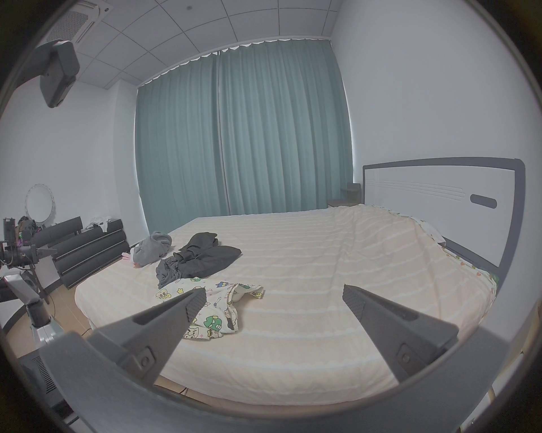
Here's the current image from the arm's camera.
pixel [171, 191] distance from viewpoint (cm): 193
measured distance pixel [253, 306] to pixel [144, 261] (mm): 670
